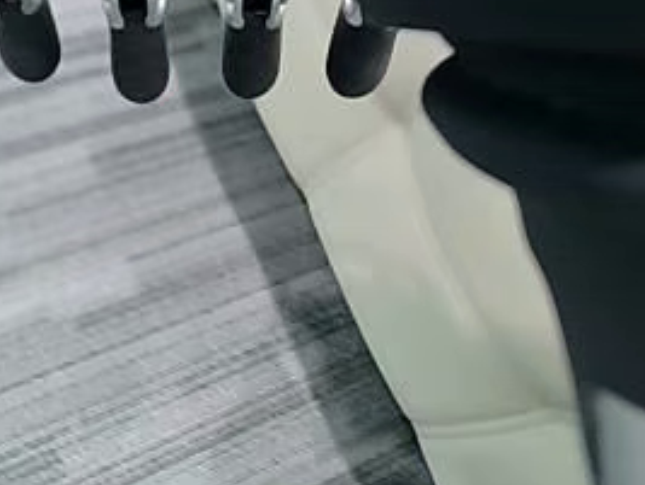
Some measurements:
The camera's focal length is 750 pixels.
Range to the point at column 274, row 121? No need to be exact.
approx. 61 cm

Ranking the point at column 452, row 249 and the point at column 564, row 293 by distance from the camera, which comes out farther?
the point at column 452, row 249

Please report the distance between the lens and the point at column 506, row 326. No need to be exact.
approx. 44 cm

